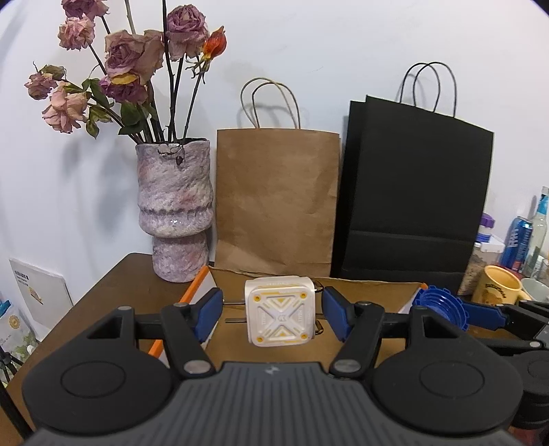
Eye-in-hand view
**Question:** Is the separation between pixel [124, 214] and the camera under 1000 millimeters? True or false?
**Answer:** True.

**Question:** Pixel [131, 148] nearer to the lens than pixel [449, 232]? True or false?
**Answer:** False.

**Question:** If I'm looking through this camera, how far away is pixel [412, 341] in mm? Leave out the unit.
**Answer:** 67

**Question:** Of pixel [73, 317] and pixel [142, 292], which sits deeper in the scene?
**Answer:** pixel [142, 292]

